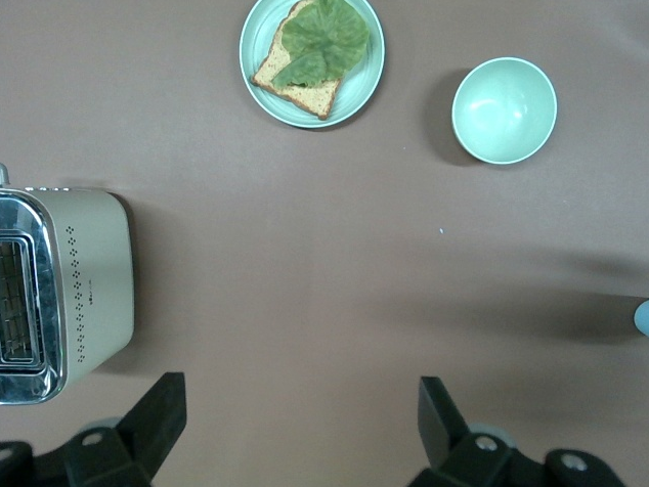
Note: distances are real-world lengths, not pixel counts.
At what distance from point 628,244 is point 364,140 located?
1.371 feet

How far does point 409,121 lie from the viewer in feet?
1.866

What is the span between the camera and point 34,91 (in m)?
0.585

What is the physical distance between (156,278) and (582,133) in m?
0.667

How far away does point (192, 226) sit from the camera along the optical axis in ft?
1.973

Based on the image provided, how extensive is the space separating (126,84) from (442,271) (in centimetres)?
54.1

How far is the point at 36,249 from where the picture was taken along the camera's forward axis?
435mm

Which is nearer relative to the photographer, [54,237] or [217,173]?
[54,237]

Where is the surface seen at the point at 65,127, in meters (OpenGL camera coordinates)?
(-0.386, 0.173, -0.590)

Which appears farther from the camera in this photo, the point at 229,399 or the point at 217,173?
the point at 229,399

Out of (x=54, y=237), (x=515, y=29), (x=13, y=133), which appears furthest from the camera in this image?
(x=13, y=133)

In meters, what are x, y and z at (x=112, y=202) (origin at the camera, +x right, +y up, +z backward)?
(-0.305, 0.060, -0.569)

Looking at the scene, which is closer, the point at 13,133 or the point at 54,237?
the point at 54,237

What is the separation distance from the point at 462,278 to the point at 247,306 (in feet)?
1.084

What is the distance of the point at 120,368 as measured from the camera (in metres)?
0.636

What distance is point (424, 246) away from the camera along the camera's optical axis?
591mm

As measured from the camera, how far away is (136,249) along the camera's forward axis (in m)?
0.609

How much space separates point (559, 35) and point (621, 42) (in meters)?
0.085

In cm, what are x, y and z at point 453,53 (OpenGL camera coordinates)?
(18.2, 26.7, -55.5)

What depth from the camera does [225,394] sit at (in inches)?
24.97

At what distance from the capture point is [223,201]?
0.594 m

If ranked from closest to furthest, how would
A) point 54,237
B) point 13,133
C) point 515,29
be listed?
point 54,237 < point 515,29 < point 13,133

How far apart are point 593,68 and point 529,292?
0.329 metres
